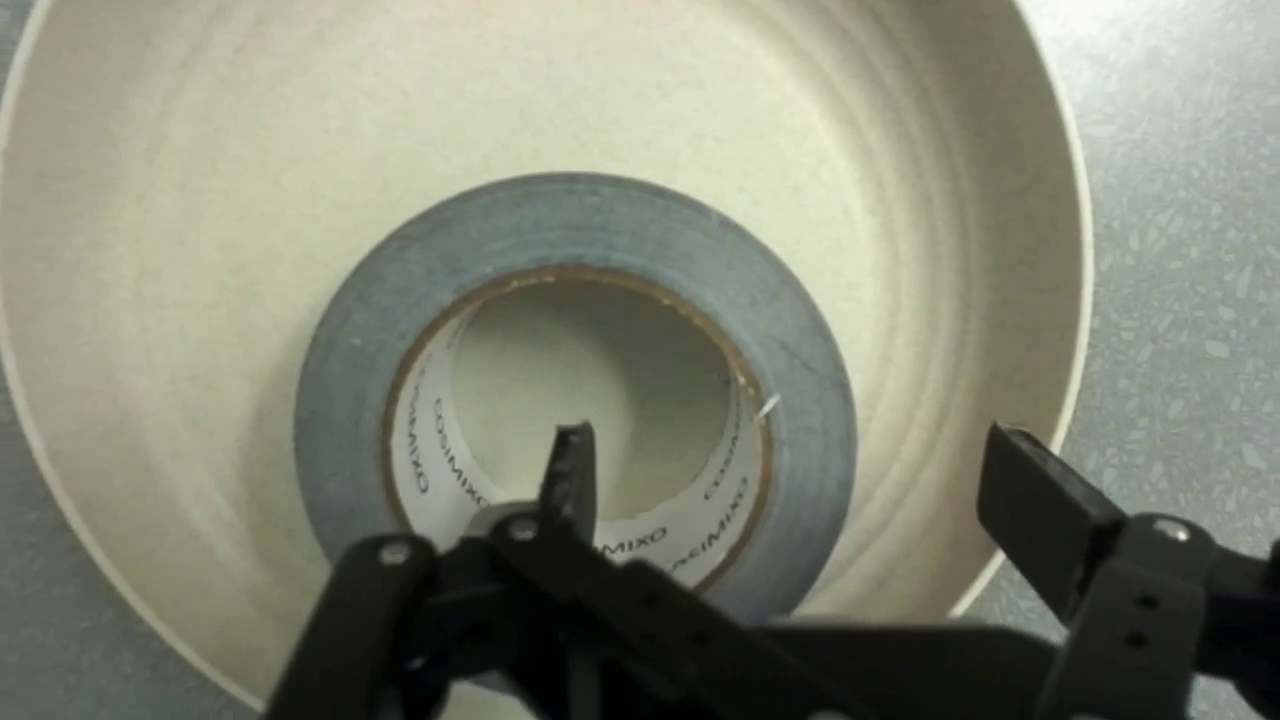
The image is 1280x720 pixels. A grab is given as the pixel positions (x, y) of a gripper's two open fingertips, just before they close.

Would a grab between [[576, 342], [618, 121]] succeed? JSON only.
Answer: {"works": true}

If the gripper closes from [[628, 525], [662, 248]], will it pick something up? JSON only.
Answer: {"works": false, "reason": "finger_hits_object"}

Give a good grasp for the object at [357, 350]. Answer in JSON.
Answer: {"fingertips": [[599, 325], [632, 139]]}

